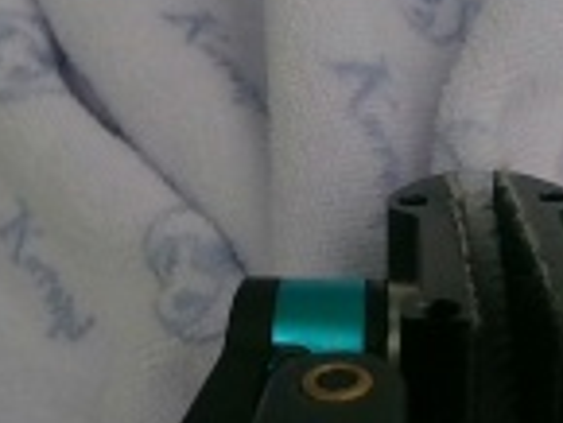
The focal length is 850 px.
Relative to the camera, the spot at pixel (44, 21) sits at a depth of 15.3 centimeters.
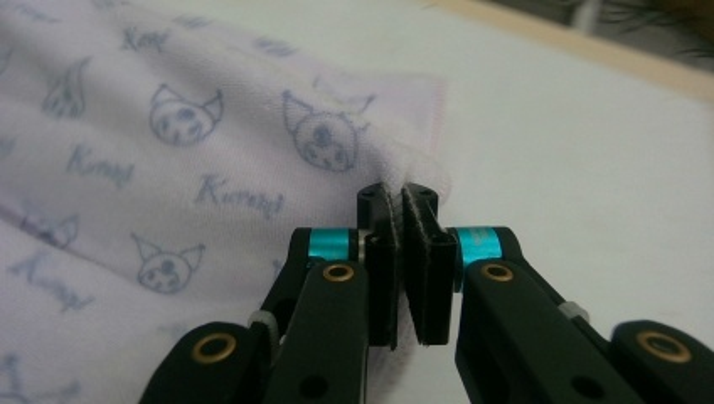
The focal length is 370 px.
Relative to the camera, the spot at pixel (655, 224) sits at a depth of 17.5 centimeters.
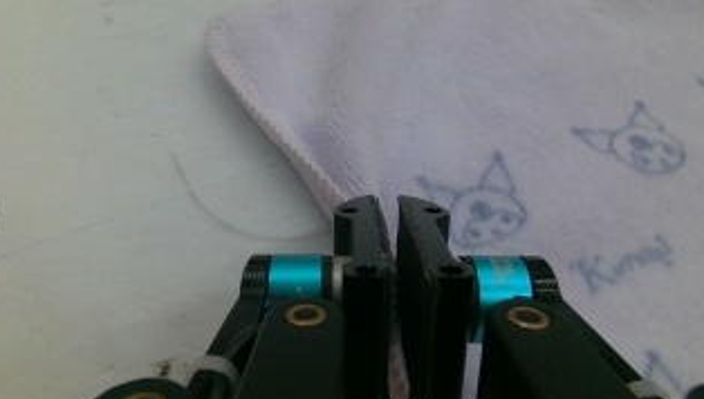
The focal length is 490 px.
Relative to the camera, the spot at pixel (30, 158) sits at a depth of 12.2 centimeters.
